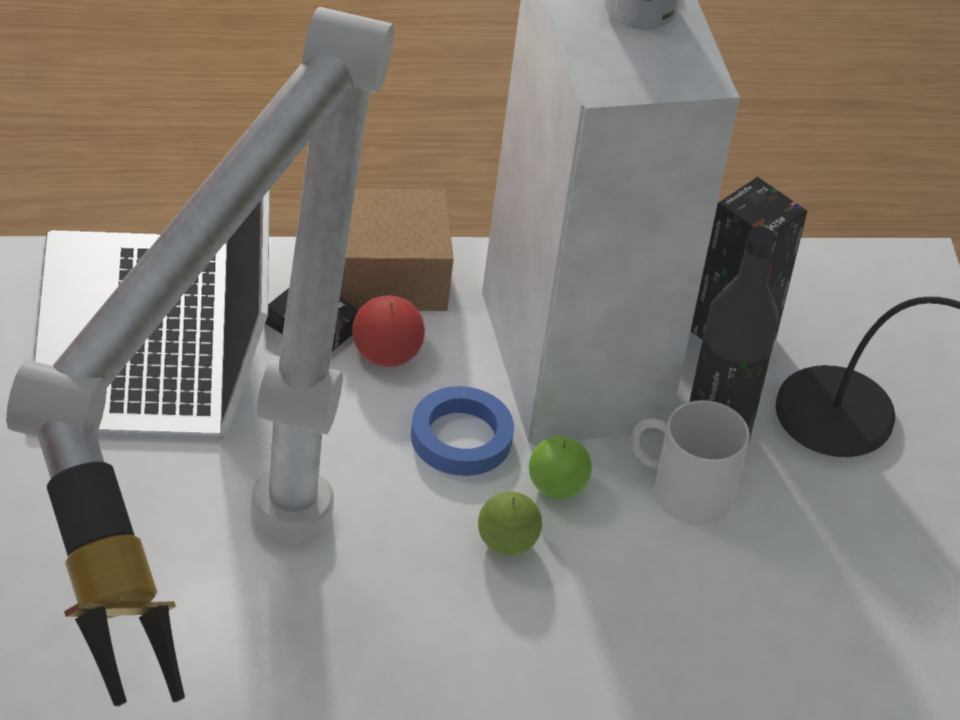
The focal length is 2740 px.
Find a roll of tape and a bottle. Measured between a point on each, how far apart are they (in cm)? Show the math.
Roll of tape: pixel (461, 456), depth ≈ 299.0 cm
Bottle: pixel (740, 334), depth ≈ 292.6 cm
Offset across the image ≈ 32.6 cm
Depth offset = 299.0 - 292.6 = 6.4 cm
Straight-line distance = √(offset across the image² + depth offset²) = √(32.6² + 6.4²) = 33.2 cm
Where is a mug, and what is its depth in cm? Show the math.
Position in the image: (697, 460)
Opposite edges: (678, 407), (721, 518)
Size in pixels = √((721 - 678)² + (518 - 407)²) = 119 px
Real size ≈ 13.0 cm
Depth = focal length · real size / size in pixels = 2740 · 13.0 / 119 = 299.3 cm
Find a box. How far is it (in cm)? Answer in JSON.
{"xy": [399, 248], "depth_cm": 312.4}
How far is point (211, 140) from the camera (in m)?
4.372
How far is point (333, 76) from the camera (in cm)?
257.2
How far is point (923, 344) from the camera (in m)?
3.217
